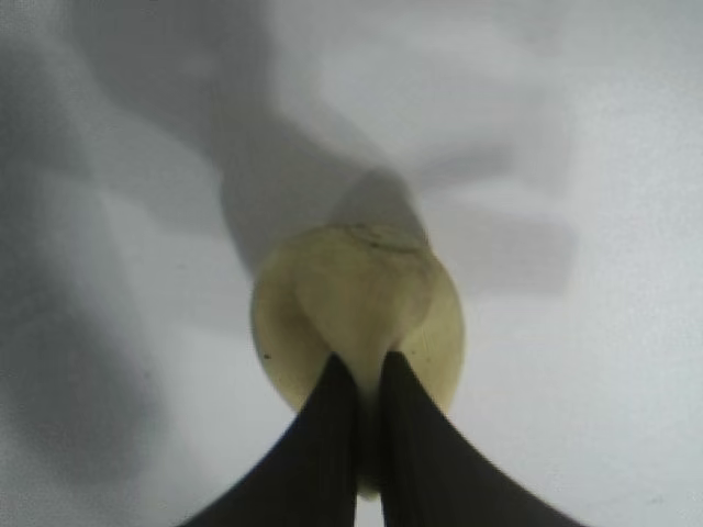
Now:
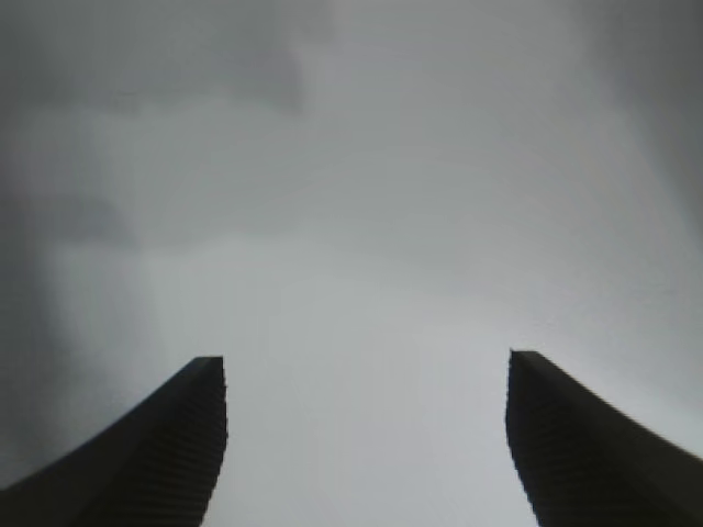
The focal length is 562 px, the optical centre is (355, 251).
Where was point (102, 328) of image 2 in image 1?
out of view
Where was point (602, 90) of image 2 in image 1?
out of view
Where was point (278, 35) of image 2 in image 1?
out of view
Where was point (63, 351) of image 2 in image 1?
out of view
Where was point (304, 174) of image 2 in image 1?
out of view
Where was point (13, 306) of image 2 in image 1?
out of view
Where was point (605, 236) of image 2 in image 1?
out of view
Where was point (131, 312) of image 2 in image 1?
out of view
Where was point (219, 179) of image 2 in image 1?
out of view
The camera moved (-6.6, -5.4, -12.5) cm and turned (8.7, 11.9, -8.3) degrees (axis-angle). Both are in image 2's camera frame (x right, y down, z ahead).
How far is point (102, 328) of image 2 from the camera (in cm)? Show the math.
In image 1: out of view, so can't triangulate
Estimated depth ~ 28.9 cm
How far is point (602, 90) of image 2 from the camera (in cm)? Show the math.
In image 1: out of view, so can't triangulate
Estimated depth ~ 27.5 cm
